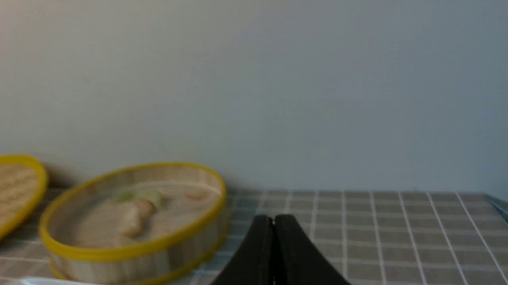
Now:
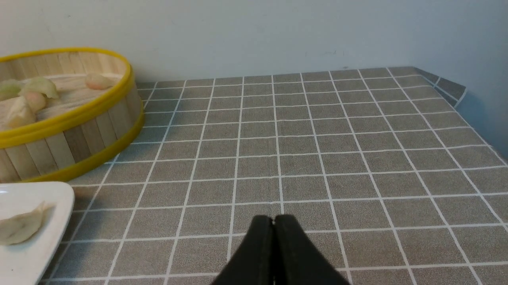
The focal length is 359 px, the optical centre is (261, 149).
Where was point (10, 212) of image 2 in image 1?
out of view
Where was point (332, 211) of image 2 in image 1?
out of view
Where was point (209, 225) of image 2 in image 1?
out of view
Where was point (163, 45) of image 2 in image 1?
[248, 160]
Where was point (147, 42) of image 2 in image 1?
[235, 157]
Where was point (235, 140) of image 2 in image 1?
hidden
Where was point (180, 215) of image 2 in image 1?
out of view
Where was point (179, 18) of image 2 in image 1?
[264, 141]
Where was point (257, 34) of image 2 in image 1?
[330, 155]
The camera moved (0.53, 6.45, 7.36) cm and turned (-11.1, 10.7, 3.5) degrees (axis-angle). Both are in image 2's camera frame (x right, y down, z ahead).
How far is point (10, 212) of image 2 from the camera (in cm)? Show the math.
In image 1: out of view, so can't triangulate
Depth ≈ 34.6 cm
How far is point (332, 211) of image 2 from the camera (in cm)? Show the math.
In image 1: out of view, so can't triangulate
Depth ≈ 32.9 cm
